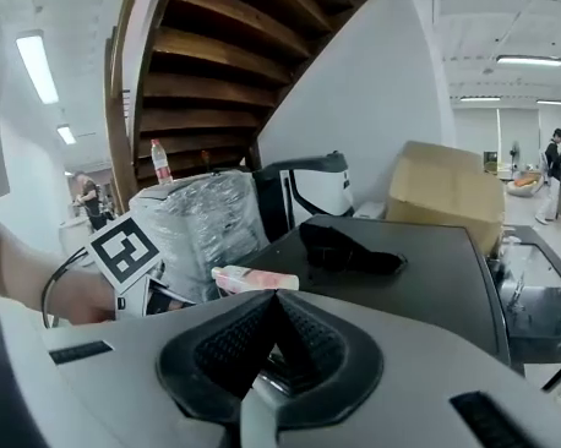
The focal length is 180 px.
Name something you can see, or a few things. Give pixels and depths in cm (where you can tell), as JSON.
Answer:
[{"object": "bottle", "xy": [257, 278], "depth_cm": 37.4}, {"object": "black cloth", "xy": [346, 245]}]

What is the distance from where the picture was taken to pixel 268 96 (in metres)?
1.42

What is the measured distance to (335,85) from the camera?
1189 mm

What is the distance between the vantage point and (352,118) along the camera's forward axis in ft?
4.10

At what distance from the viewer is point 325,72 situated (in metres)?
1.18

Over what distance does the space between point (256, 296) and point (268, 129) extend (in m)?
1.92

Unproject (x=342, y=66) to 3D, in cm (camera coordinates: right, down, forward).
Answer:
(48.6, -119.5, 108.3)

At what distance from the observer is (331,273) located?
428 mm

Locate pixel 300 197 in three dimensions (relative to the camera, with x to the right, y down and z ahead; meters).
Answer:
(0.133, -0.172, 1.206)

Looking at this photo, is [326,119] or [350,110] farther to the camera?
[326,119]

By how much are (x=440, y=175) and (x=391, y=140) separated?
631mm

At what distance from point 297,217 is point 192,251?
739 mm

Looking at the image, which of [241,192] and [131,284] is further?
[241,192]

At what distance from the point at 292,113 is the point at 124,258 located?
173.5cm

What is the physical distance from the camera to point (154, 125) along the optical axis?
3.253 feet

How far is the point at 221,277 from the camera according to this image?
1.348 feet

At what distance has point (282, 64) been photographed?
1.19 m

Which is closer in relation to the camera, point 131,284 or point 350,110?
point 131,284
